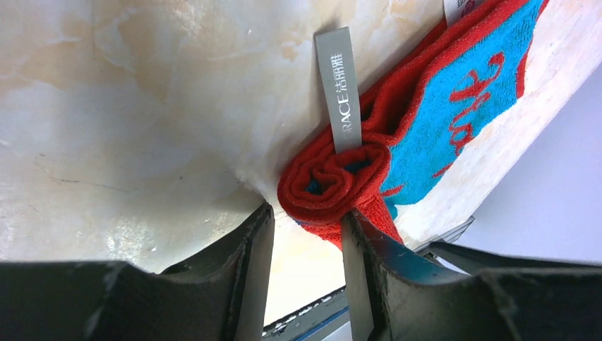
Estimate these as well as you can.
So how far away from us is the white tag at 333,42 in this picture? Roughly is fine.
0.11 metres

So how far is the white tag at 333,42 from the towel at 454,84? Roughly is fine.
0.09 metres

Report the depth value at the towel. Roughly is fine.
0.16 metres

